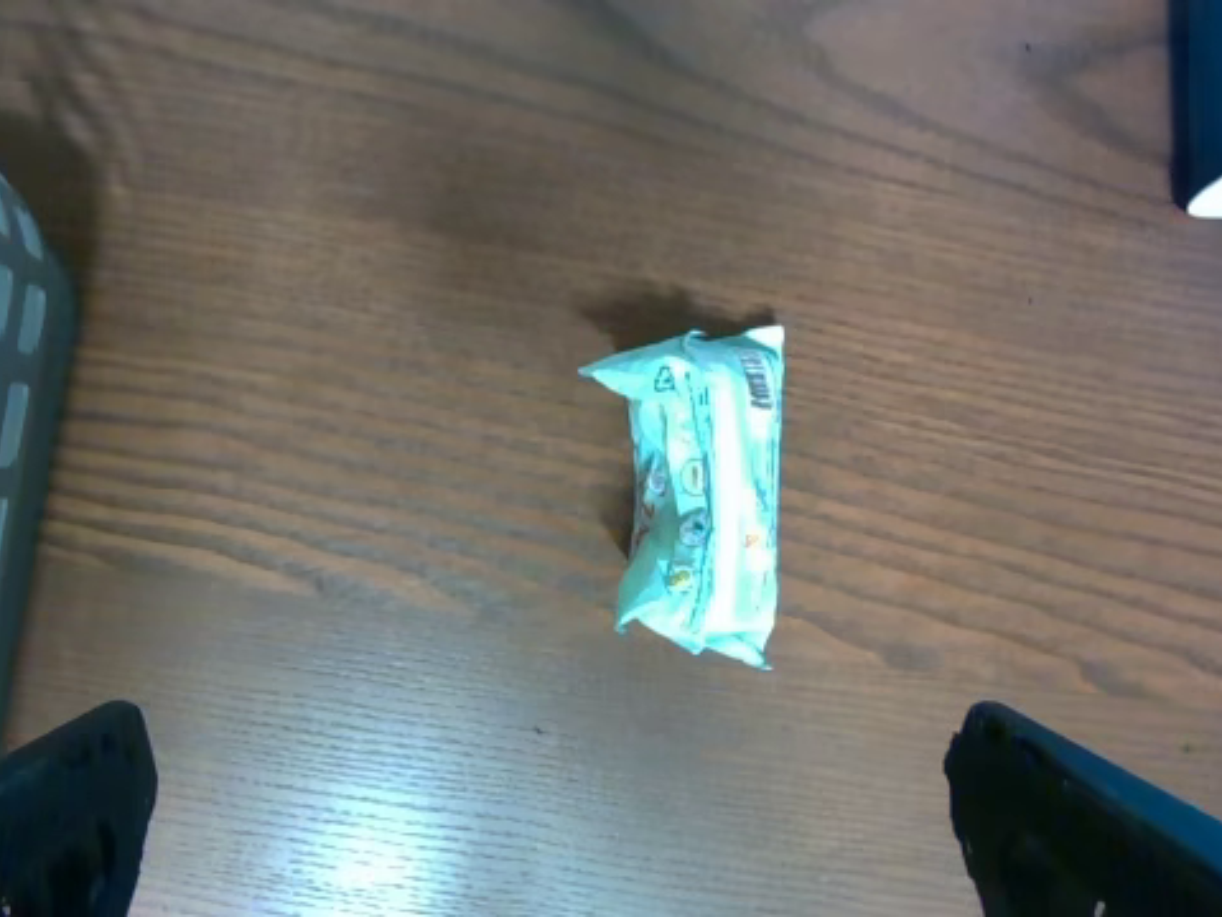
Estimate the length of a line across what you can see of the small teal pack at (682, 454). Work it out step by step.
Physical size ~ 10.7 cm
Opposite edges: (682, 337), (682, 645)
Size in pixels = 645 - 337 = 308 px
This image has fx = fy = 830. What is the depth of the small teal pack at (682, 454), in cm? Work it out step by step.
Depth = focal length * physical size / size in pixels = 830 * 10.7 / 308 = 28.8 cm
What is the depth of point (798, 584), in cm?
32.2
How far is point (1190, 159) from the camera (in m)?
0.339
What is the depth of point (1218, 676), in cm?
33.0
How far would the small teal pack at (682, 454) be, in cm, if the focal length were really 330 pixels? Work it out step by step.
Depth = focal length * physical size / size in pixels = 330 * 10.7 / 308 = 11.5 cm
